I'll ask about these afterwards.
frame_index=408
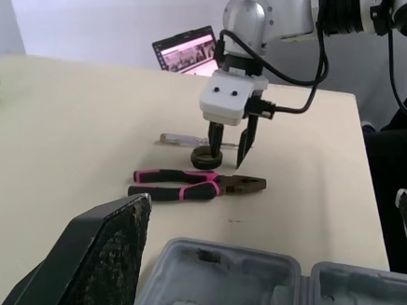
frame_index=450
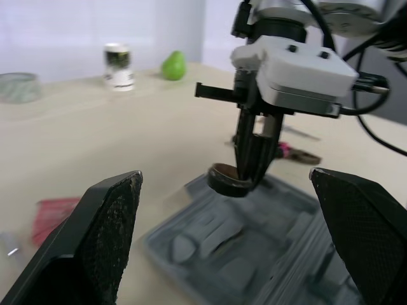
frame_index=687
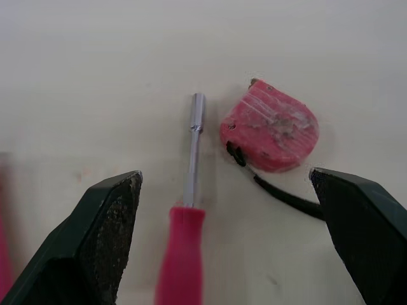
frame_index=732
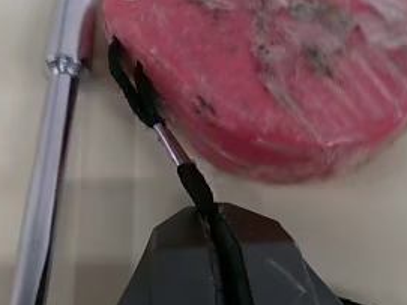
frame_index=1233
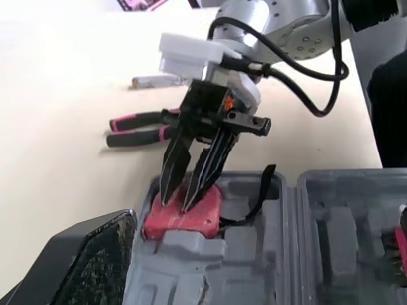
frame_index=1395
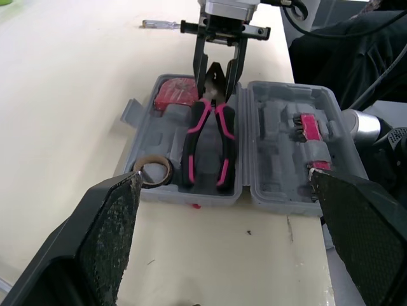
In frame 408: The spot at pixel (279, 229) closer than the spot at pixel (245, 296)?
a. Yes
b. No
b. No
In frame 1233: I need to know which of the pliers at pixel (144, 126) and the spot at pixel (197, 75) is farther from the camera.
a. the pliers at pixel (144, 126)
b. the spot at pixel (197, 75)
a. the pliers at pixel (144, 126)
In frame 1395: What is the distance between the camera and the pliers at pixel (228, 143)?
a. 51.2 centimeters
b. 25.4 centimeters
b. 25.4 centimeters
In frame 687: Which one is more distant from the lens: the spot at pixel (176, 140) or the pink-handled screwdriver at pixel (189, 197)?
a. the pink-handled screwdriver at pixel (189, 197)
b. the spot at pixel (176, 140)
b. the spot at pixel (176, 140)
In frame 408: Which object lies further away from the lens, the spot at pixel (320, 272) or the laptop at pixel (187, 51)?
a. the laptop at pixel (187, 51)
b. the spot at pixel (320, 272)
a. the laptop at pixel (187, 51)
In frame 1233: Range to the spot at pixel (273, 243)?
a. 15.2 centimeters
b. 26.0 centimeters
b. 26.0 centimeters
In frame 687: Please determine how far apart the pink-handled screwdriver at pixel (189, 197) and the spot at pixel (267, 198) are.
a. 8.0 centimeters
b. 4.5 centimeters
b. 4.5 centimeters
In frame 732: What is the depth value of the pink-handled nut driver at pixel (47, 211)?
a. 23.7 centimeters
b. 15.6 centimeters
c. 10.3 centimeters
c. 10.3 centimeters
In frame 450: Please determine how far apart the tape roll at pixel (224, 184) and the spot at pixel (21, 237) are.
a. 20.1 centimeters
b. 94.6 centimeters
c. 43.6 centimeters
a. 20.1 centimeters
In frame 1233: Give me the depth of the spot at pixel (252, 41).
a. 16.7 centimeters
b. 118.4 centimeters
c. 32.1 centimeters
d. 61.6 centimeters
c. 32.1 centimeters
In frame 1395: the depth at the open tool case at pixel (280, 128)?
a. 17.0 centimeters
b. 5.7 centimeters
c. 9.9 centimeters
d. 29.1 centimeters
d. 29.1 centimeters
